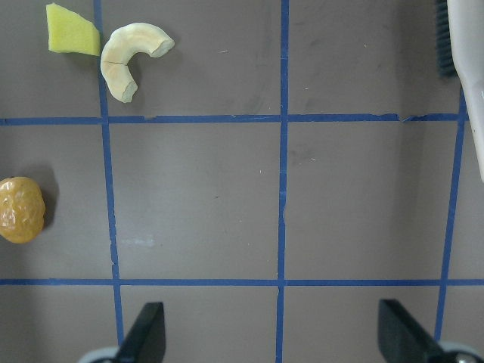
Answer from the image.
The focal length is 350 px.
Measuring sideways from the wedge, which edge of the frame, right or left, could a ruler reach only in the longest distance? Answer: right
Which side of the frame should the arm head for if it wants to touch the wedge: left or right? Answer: left
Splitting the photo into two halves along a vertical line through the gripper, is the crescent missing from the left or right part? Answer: right
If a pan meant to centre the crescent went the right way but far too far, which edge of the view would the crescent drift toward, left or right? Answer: right
